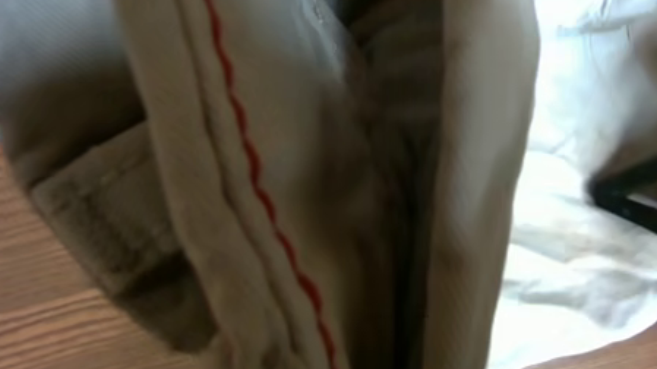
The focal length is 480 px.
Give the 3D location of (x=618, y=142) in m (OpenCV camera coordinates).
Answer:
(0.184, -0.026, 0.282)

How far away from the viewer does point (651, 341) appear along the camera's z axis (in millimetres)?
309

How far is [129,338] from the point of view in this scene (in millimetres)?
323

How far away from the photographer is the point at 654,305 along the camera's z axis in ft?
0.960

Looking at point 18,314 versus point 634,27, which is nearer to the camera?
point 634,27

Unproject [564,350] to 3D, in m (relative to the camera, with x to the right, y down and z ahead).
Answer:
(0.153, 0.108, 0.299)

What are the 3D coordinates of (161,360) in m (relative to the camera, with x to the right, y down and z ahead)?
(-0.106, 0.113, 0.323)

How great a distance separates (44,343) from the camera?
32.5cm

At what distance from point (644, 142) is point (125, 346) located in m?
0.359

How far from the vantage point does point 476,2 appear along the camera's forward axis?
0.084 m

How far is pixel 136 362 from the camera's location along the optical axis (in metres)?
0.324

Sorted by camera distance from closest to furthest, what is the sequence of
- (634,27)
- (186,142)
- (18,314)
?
(186,142) < (634,27) < (18,314)

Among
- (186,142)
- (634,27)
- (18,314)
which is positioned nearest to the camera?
(186,142)

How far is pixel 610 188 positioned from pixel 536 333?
0.102 m

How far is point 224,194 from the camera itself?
0.227ft

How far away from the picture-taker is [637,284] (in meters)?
0.291

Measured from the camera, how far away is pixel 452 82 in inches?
3.32

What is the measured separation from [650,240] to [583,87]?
0.354ft

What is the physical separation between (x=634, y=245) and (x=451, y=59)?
27.3 cm

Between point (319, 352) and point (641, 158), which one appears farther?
point (641, 158)

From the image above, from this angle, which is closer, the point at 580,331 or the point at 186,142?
the point at 186,142

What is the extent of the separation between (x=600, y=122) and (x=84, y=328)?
0.352 meters

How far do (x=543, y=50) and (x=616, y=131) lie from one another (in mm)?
71
